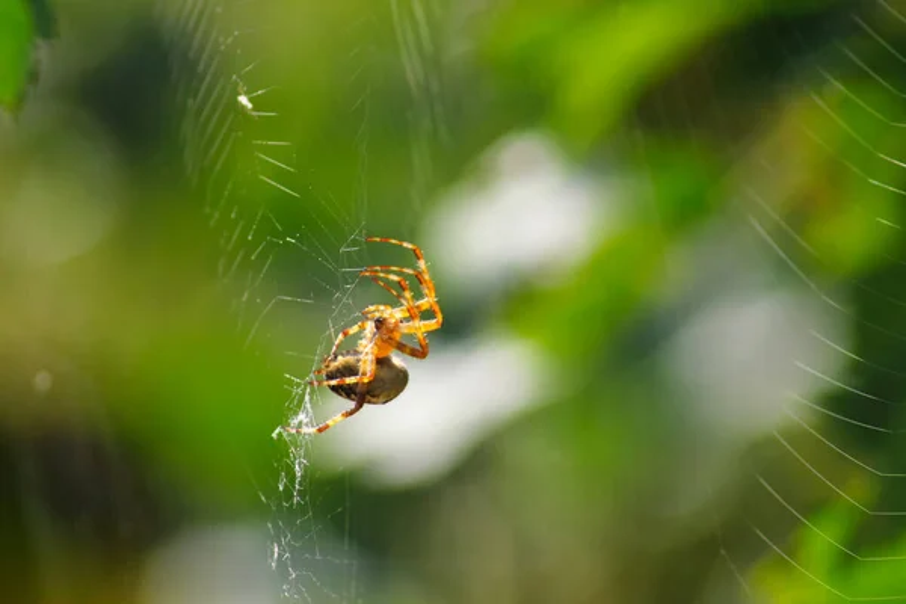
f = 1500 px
The range offset of the point at 446,77 beyond the point at 785,477 is four centimetres.
From the viewpoint of this photo, the spider @ 379,342 is eighteen centimetres away.
Between the point at 429,17 and the point at 708,172, the nearer to the camera turns out to be the point at 708,172.
The 3D distance between the point at 785,477 and the spider @ 379,342 comes to five centimetres.
